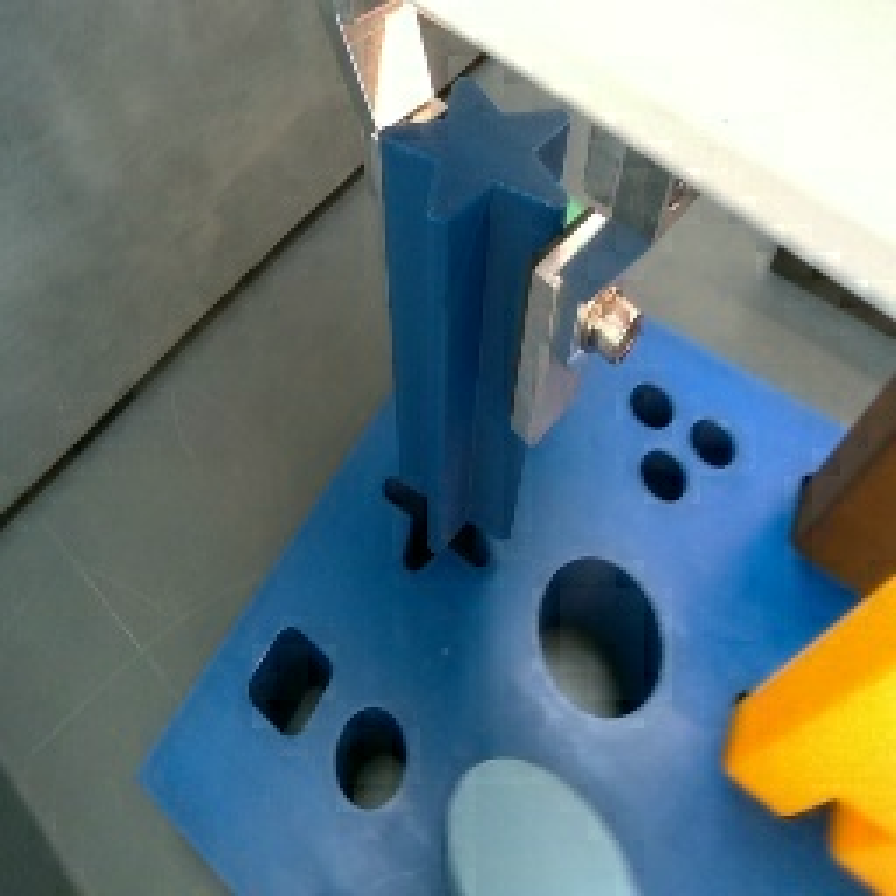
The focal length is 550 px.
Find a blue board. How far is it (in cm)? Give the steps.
Location: (449, 652)
Edge pixels: (246, 609), (845, 609)
Size in the image = 845 - 246 = 599 px
Actual size ~ 21.1 cm
Depth = focal length * actual size / size in the image = 550 * 21.1 / 599 = 19.4 cm
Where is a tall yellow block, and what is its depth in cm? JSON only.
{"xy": [824, 729], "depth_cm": 13.1}
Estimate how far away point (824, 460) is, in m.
0.220
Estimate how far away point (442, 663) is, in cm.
18.3
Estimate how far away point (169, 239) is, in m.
0.301
